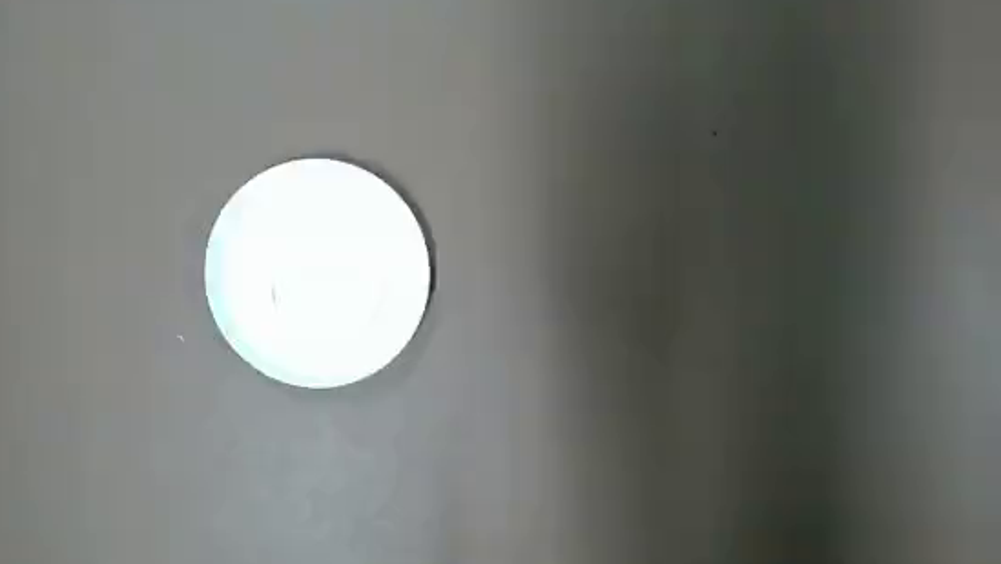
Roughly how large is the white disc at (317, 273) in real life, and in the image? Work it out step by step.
Physical size: about 18.6 cm
Edge pixels: (317, 159), (317, 387)
Size in the image = 387 - 159 = 228 px
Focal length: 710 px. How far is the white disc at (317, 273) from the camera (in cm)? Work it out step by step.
Distance = focal length * physical size / size in the image = 710 * 18.6 / 228 = 57.9 cm
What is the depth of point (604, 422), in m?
0.597
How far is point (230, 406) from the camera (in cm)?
61.1
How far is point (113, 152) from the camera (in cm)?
59.2
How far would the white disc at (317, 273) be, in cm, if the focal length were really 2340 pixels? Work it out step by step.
Distance = focal length * physical size / size in the image = 2340 * 18.6 / 228 = 190.9 cm
